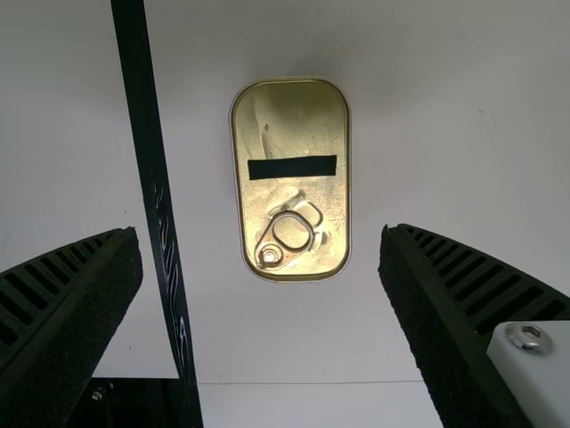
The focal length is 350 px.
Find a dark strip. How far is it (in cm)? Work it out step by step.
Position in the image: (309, 165)
Edges: (249, 169), (336, 165)
Apparent size = √((336 − 249)² + (169 − 165)²) = 87 px
Actual size ≈ 4.2 cm
Depth = focal length × actual size / apparent size = 350 × 4.2 / 87 = 16.9 cm
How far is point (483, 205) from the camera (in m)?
0.220
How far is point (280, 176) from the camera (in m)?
0.172
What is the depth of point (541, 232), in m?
0.223
